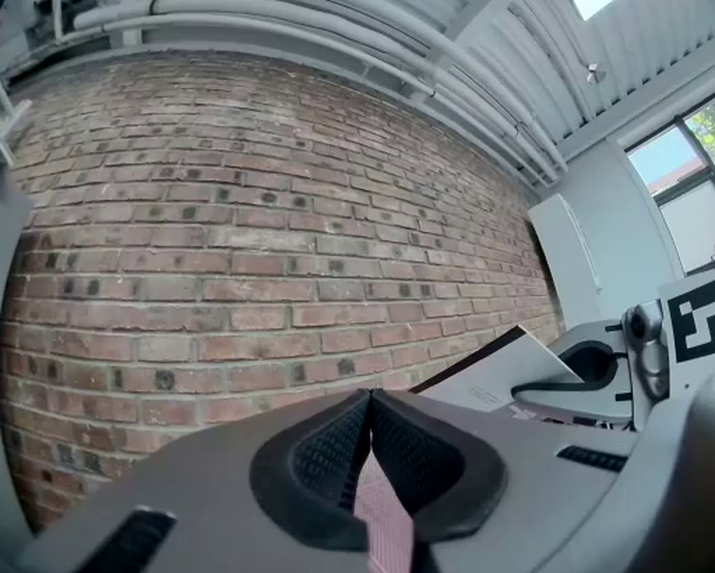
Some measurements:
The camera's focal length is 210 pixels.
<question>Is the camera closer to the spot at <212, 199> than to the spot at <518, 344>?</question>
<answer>no</answer>
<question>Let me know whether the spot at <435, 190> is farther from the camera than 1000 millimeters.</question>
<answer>no</answer>
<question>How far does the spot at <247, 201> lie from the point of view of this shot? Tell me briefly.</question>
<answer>464 millimeters or so.</answer>
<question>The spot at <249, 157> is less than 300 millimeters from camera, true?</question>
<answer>no</answer>
